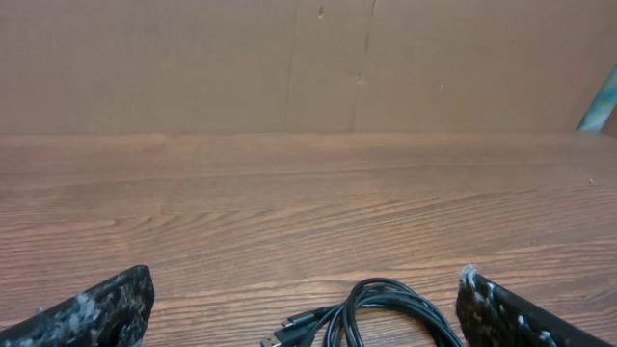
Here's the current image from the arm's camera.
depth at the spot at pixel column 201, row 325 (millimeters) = 261
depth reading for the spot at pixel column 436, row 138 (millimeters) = 698
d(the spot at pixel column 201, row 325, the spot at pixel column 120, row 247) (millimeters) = 135
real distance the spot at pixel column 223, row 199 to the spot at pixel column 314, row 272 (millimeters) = 169
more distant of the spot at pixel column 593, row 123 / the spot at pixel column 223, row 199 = spot at pixel column 593, row 123
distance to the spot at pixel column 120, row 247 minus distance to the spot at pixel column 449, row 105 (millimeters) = -390
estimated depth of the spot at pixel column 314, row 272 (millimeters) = 324
